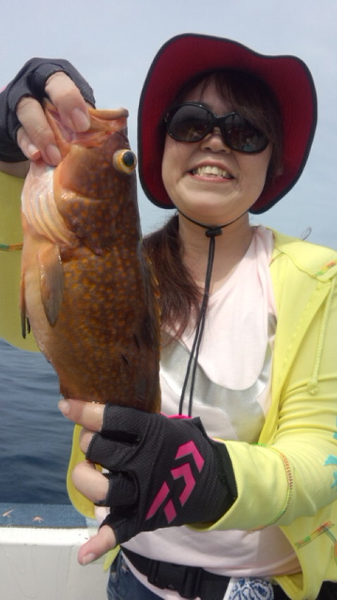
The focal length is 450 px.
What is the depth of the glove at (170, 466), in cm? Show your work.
Edges: (86, 457), (229, 457)
True span ≈ 12.0 cm
Apparent span = 229 - 86 = 143 px
Depth = focal length × true span / apparent span = 450 × 12.0 / 143 = 37.8 cm
